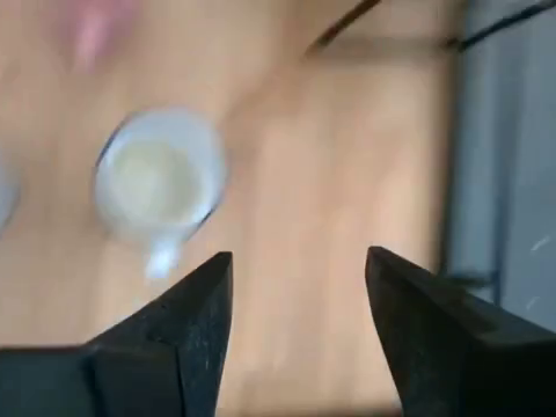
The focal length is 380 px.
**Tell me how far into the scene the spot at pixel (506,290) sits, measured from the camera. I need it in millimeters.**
about 452 millimeters

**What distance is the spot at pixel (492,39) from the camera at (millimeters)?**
about 440 millimeters

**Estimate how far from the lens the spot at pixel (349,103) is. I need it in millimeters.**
about 410 millimeters

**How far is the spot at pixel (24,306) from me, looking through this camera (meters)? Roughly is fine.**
about 0.30 meters

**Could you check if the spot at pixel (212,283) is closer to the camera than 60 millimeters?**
nope

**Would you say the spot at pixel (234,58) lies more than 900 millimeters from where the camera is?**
nope

